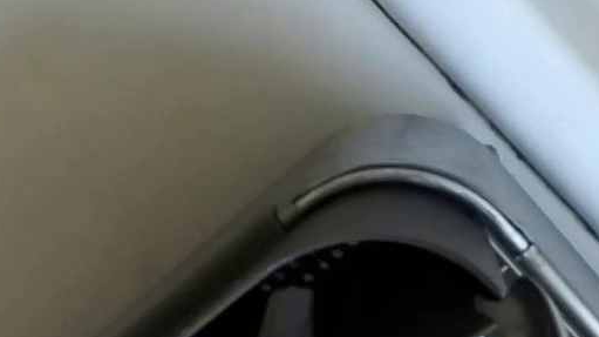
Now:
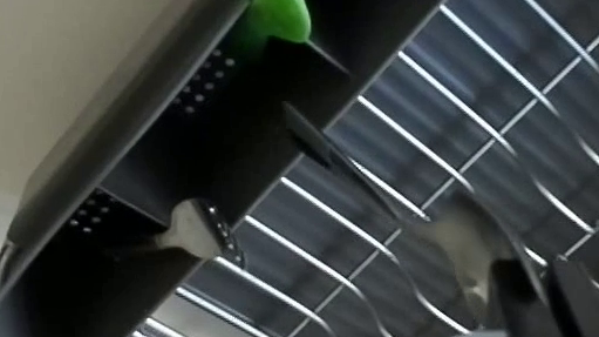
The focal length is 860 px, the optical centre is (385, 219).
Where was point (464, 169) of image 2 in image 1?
out of view
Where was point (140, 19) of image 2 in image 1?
[105, 313]
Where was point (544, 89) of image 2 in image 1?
out of view
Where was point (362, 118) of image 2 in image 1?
out of view
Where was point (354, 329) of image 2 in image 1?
out of view
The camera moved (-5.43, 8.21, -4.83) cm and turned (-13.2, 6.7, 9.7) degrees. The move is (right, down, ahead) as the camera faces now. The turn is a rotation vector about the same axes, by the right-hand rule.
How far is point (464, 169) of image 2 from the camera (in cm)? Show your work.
Same point in image 1: out of view, so can't triangulate
Depth: about 47.9 cm
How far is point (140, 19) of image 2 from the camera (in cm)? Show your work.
Same point in image 1: (105, 313)
Lens distortion: small
Corrected for the turn = (105, 313) rotated by (13.2, -6.7, -9.7) degrees = (-5, 171)
Disparity in y = 171 - 19 = 152 px
Pixels from centre = 171 - 219 = -48 px
Depth = (focal length * move down - pixels from centre * move ahead) / disparity = (860 * 8.21 - (-48) * (-4.83)) / 152 = (7060.6 - 231.84) / 152 = 6828.76 / 152 = 44.9 cm
